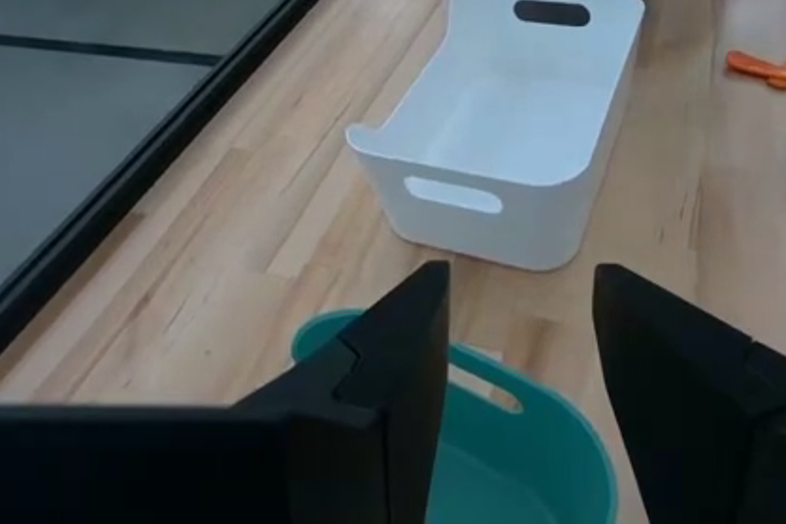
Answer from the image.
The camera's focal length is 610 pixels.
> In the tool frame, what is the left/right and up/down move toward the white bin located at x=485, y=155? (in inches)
0.2 inches left; 2.7 inches down.
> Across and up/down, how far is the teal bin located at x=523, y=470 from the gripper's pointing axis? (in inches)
0.4 inches right; 5.9 inches down.
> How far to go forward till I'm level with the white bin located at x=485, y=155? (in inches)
Approximately 12.6 inches.
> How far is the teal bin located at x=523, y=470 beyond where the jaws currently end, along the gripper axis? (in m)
Approximately 0.111 metres.
